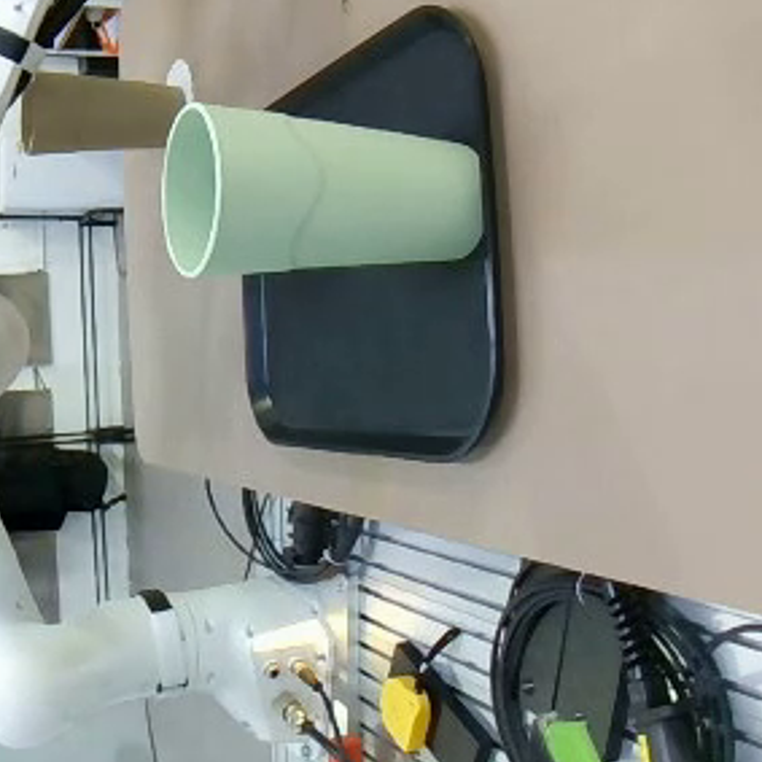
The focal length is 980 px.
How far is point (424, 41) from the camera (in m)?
0.530
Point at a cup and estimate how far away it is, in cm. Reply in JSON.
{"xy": [265, 192], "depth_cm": 44.0}
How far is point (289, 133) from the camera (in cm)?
45.0
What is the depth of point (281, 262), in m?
0.480
